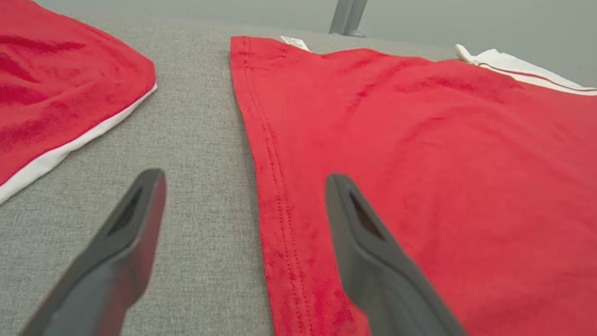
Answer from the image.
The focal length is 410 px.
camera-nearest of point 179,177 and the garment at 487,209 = point 179,177
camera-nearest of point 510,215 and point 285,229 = point 285,229
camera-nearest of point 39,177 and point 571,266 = point 39,177
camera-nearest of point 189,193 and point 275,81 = point 189,193
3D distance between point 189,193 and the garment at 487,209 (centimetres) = 18.9
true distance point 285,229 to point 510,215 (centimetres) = 15.5
